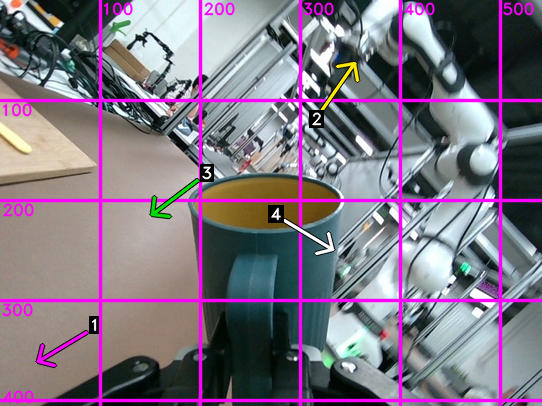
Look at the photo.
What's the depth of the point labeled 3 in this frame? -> ~66.7 cm
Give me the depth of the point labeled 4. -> ~14.6 cm
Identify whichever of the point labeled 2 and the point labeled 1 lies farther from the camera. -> the point labeled 2
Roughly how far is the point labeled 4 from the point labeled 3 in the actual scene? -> ~58.8 cm
